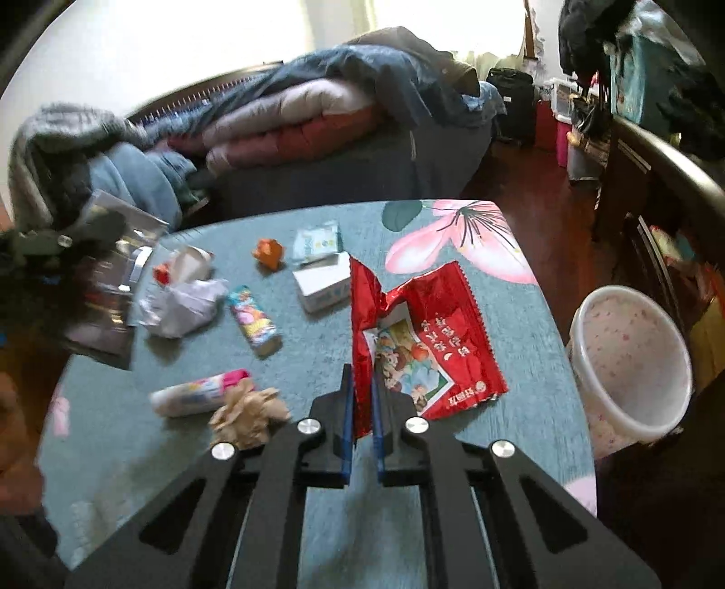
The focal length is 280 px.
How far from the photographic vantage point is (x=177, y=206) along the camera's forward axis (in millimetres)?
622

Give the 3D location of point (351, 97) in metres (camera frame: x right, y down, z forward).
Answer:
(-0.021, -0.362, 0.399)

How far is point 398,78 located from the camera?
379 mm

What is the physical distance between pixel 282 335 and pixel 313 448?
14.6cm

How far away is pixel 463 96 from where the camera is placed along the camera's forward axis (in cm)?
76.7

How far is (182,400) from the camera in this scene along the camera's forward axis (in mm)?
154

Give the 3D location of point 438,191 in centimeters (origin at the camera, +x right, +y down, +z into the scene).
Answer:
(23.5, -34.1, 80.2)

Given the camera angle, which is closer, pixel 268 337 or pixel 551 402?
pixel 551 402

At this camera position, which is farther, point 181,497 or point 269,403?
point 269,403

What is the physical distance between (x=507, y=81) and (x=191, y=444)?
2812 millimetres

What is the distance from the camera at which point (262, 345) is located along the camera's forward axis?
0.19 meters

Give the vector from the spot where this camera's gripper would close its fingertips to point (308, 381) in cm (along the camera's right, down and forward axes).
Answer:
(-3.8, 1.7, 4.7)

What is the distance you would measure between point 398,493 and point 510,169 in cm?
209.3

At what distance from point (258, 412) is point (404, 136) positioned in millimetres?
548

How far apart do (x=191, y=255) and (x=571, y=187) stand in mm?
2076

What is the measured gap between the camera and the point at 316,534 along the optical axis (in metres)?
0.11

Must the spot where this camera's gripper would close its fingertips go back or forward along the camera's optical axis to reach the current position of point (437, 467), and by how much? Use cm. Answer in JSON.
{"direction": "back", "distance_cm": 7.3}

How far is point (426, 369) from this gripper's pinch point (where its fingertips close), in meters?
0.03

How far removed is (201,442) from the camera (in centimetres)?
14.9

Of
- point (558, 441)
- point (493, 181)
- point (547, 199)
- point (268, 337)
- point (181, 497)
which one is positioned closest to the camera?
point (181, 497)

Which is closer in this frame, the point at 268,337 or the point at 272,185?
the point at 268,337

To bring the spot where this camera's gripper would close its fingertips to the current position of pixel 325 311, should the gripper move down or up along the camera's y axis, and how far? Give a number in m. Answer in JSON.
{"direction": "up", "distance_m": 0.028}

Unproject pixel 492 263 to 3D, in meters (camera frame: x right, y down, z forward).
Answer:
(0.114, -0.033, 0.227)

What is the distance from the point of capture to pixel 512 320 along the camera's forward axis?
0.599ft

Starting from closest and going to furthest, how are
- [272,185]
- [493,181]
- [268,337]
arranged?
[268,337], [272,185], [493,181]

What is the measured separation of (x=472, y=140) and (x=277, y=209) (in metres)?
0.93

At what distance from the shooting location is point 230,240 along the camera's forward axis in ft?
1.10
